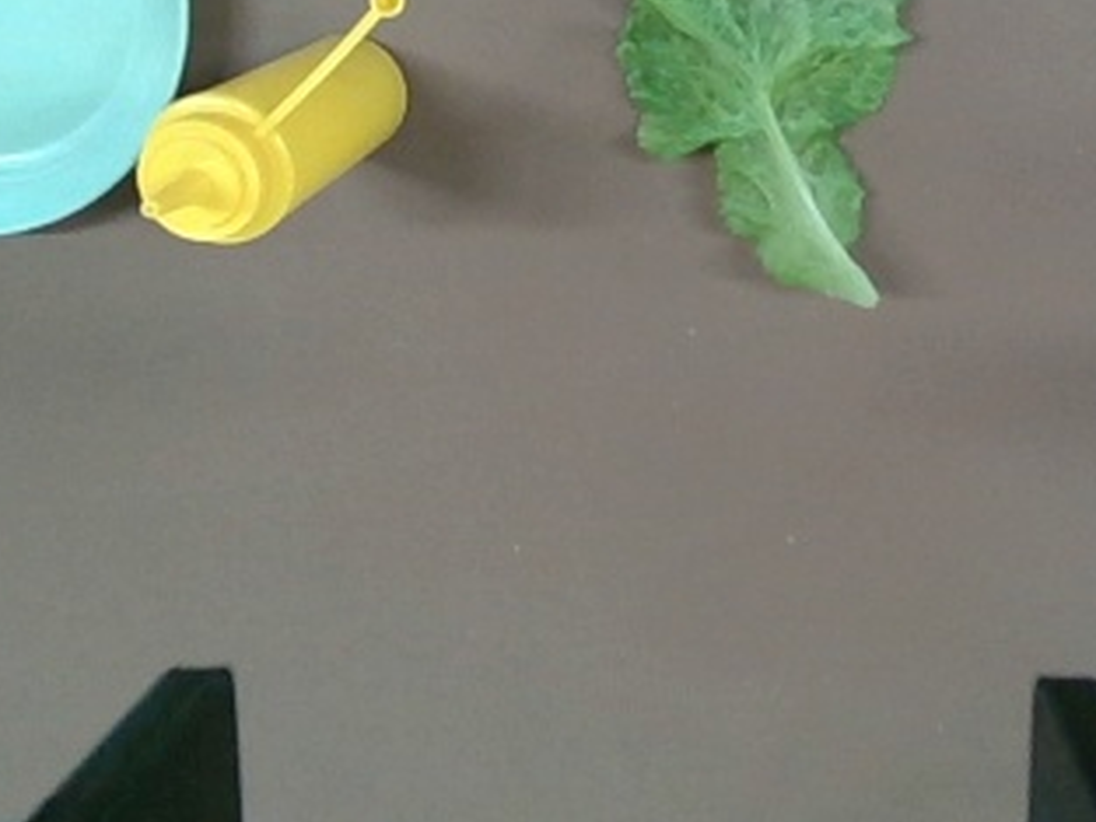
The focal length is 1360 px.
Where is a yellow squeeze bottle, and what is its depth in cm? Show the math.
Position in the image: (250, 148)
Endpoints: (255, 72), (322, 187)
Size in pixels = sqrt((322 - 255)^2 + (187 - 72)^2) = 133 px
Physical size: about 4.3 cm
Depth = focal length * physical size / size in pixels = 1360 * 4.3 / 133 = 44.0 cm
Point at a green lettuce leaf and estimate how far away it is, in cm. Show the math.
Position in the image: (765, 36)
Endpoints: (627, 80), (882, 95)
Size in pixels = sqrt((882 - 627)^2 + (95 - 80)^2) = 255 px
Physical size: about 10.1 cm
Depth = focal length * physical size / size in pixels = 1360 * 10.1 / 255 = 53.9 cm
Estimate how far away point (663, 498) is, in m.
0.589
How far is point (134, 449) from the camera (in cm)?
59.0
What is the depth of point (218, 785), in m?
0.147
